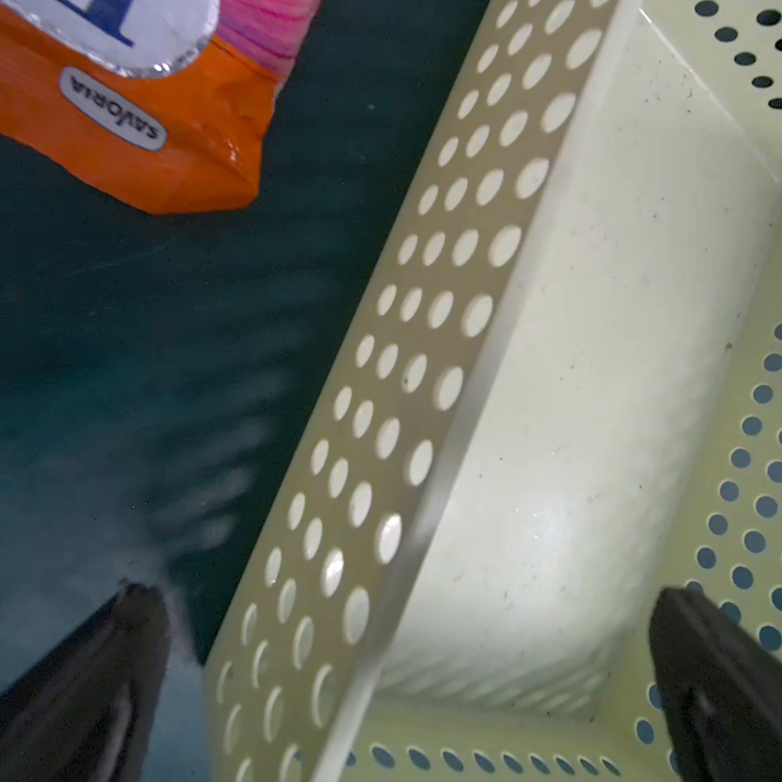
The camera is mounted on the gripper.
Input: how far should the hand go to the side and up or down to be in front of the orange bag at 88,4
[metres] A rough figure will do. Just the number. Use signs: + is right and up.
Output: [-0.07, 0.09]
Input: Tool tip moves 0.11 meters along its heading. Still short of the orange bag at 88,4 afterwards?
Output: No.
